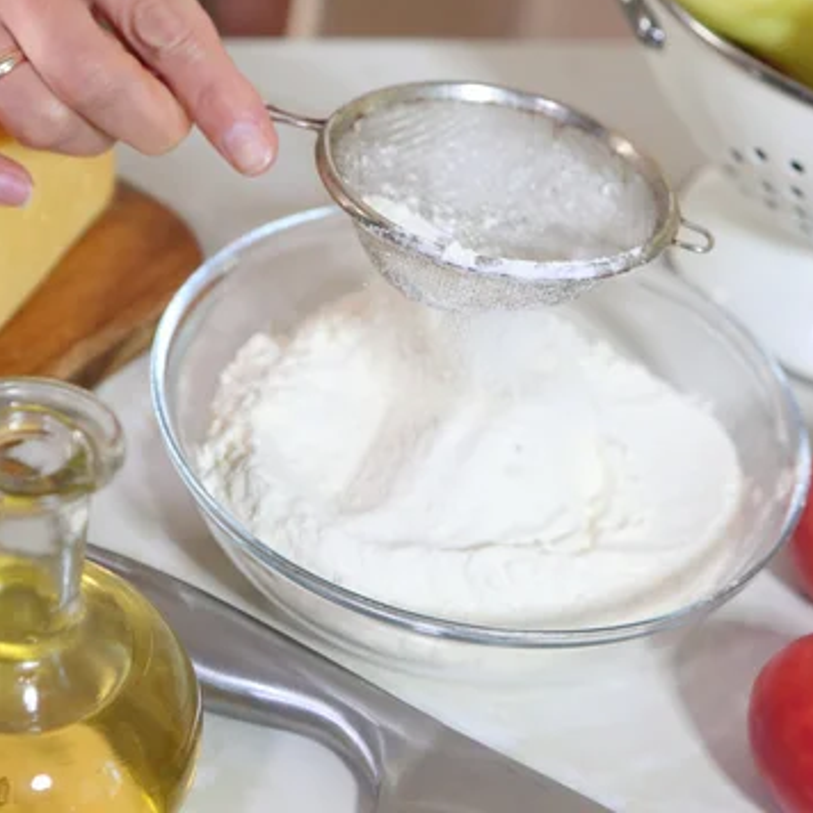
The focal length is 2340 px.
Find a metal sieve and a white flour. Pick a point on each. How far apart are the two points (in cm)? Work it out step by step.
Metal sieve: at (492, 192), depth ≈ 77.9 cm
White flour: at (476, 467), depth ≈ 71.1 cm
Difference in the image plane ≈ 8.8 cm
Depth difference = 77.9 - 71.1 = 6.8 cm
Total distance = sqrt(difference in the image plane^2 + depth difference^2) = sqrt(8.8^2 + 6.8^2) = 11.1 cm
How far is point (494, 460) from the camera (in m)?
0.715
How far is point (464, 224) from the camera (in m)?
0.768
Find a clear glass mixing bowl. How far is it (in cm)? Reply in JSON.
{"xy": [613, 309], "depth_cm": 83.8}
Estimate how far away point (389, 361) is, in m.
0.756
